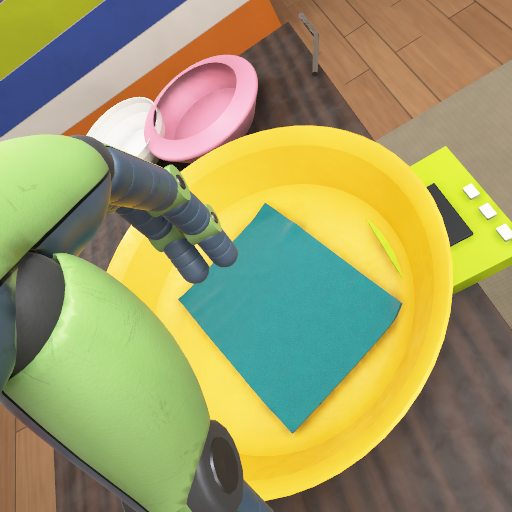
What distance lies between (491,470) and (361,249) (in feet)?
1.38

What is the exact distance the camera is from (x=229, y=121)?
112.1cm

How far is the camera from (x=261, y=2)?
235.5cm

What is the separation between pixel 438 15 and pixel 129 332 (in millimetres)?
2448

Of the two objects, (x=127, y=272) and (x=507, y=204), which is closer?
(x=127, y=272)

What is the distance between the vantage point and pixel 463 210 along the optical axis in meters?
0.82

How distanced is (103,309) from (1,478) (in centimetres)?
246.2

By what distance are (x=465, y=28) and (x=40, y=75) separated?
6.587 feet

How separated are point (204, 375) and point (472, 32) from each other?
1.88m

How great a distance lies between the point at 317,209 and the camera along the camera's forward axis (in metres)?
0.98

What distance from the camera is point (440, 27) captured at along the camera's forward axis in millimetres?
2057

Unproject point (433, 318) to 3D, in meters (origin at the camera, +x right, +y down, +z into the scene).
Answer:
(0.251, 0.088, 0.653)

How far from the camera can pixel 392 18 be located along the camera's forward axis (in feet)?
7.27

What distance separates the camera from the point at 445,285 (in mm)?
650

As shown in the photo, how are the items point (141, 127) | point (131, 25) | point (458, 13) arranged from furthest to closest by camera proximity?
1. point (131, 25)
2. point (458, 13)
3. point (141, 127)

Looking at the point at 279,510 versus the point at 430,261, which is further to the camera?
the point at 279,510

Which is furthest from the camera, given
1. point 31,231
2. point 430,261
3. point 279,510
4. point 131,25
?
point 131,25

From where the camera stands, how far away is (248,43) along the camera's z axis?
8.215 feet

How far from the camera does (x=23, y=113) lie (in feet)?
7.96

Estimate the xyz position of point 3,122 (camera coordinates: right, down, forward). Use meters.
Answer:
(-1.332, -0.704, 2.433)

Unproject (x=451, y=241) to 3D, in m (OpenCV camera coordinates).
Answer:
(0.337, -0.025, 0.795)

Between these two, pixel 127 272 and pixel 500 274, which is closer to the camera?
pixel 127 272

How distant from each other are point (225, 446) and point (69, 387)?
46 mm
